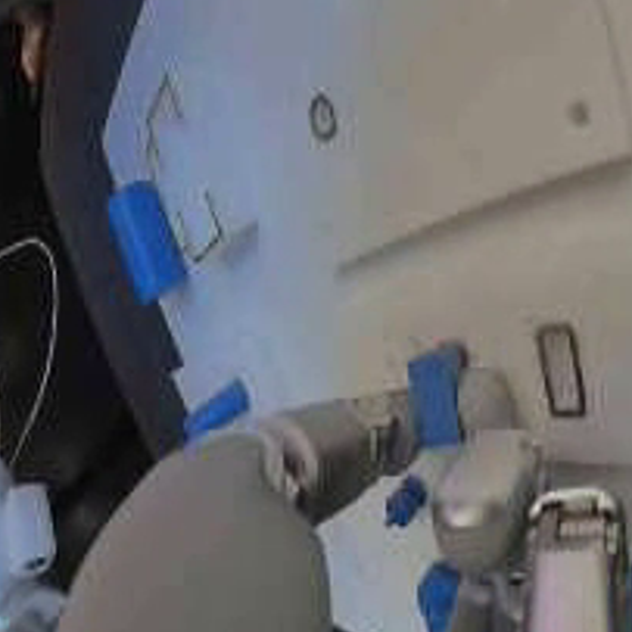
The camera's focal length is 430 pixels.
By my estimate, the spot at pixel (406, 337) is 5.8 inches from the camera.
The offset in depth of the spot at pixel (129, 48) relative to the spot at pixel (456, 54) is 6.2 inches.
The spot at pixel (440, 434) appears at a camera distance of 4.7 inches.
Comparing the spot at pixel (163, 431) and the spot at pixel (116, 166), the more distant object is the spot at pixel (163, 431).
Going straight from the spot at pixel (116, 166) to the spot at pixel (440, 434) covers 12.0 inches.
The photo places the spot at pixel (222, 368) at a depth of 10.8 inches.
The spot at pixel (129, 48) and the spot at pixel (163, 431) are 13.7 inches apart.
